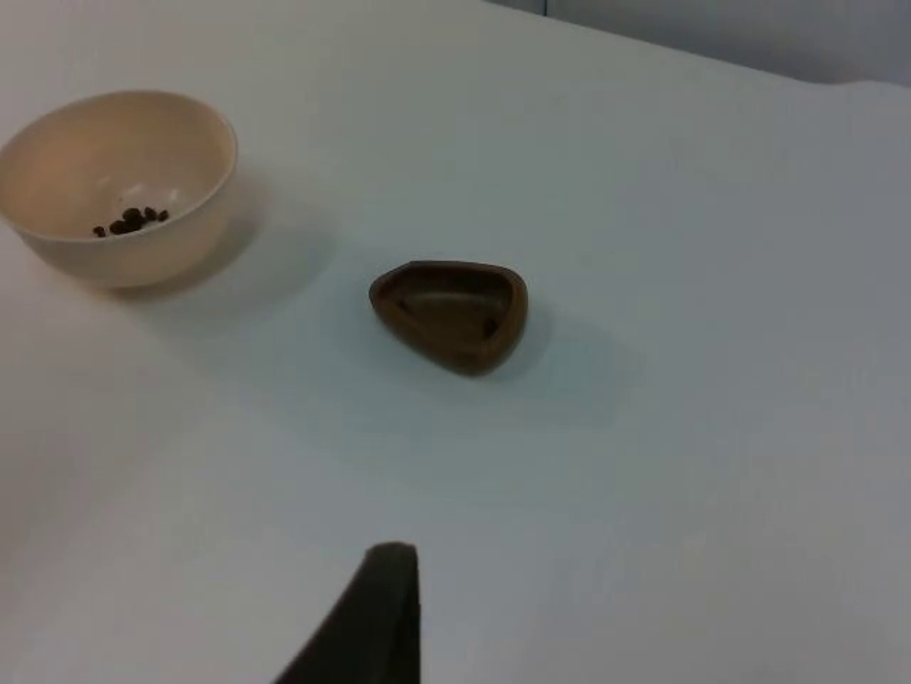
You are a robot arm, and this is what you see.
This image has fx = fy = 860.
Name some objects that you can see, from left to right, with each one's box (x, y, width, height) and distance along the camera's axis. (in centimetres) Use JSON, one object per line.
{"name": "beige bowl", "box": [0, 91, 238, 197], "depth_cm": 56.8}
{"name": "dark brown bean", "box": [122, 208, 22, 17], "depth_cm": 58.2}
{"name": "brown wooden bowl", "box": [370, 261, 158, 114], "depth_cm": 51.4}

